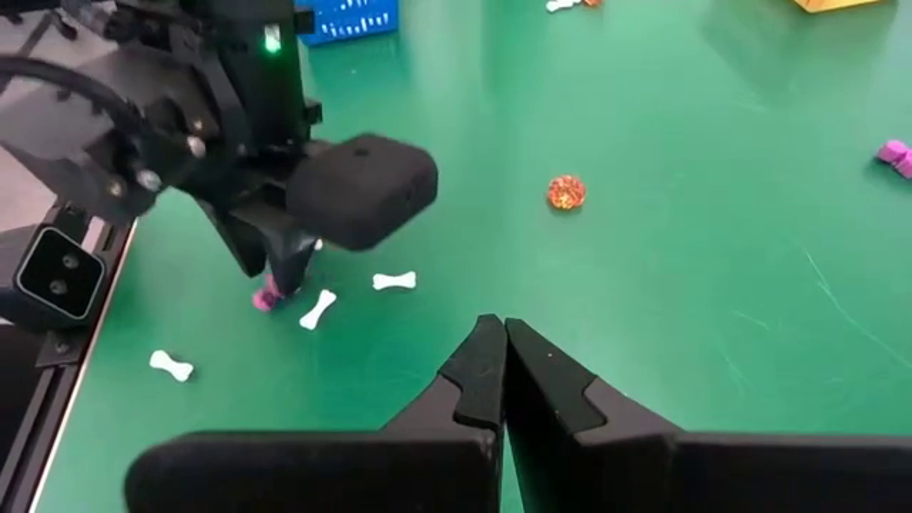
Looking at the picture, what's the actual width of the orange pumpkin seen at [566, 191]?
2.5 centimeters
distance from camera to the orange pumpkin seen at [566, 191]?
30.1 centimeters
